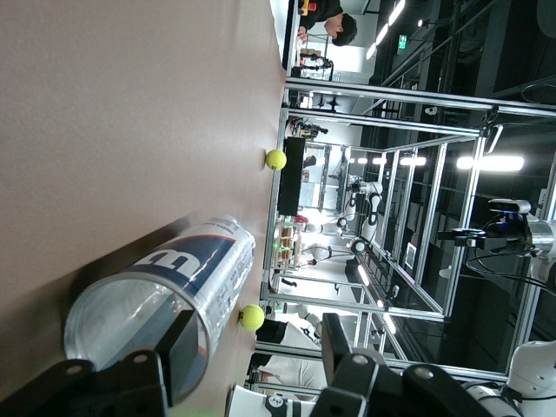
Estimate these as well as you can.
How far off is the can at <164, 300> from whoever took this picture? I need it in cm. 25.6 centimetres
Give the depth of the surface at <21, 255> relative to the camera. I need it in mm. 138 millimetres
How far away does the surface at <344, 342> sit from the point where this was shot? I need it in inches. 5.1 inches
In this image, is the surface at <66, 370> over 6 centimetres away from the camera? Yep
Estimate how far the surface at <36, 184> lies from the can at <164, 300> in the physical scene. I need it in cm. 13.9 centimetres
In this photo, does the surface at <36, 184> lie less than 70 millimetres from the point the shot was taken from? Nope
